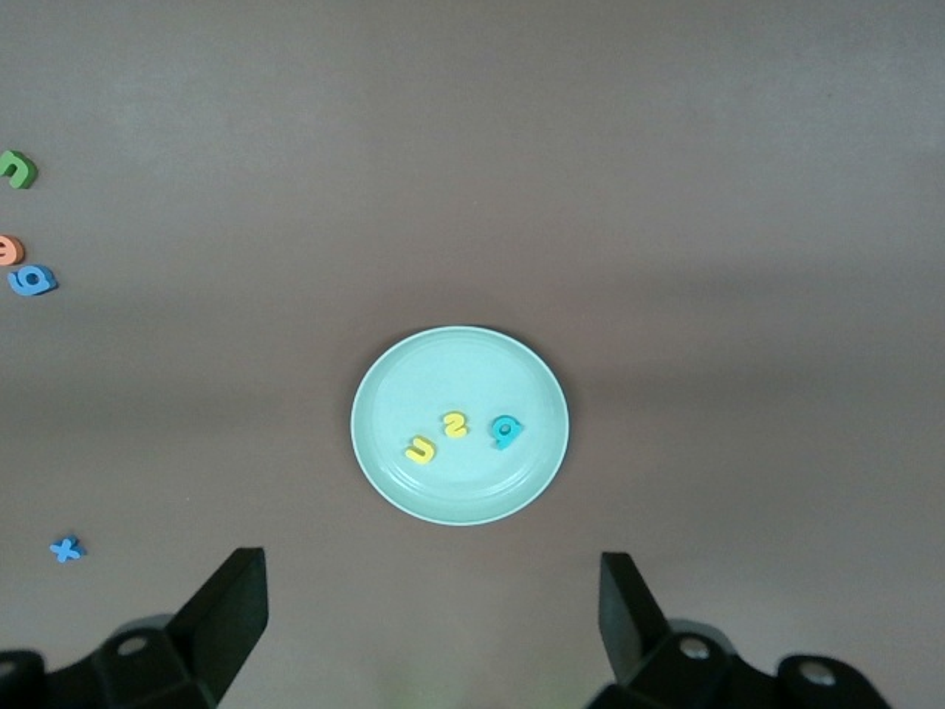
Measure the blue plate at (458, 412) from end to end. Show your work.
Actual size ≈ 19.7 cm
Edge pixels: (352, 426), (567, 426)
Apparent size = 567 - 352 = 215 px
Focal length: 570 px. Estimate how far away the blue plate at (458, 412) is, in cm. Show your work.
Distance = focal length · actual size / apparent size = 570 · 19.7 / 215 = 52.2 cm
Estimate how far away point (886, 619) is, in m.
0.610
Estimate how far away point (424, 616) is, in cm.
61.2
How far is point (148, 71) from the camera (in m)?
0.452
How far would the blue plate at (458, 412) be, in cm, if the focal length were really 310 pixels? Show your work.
Distance = focal length · actual size / apparent size = 310 · 19.7 / 215 = 28.4 cm
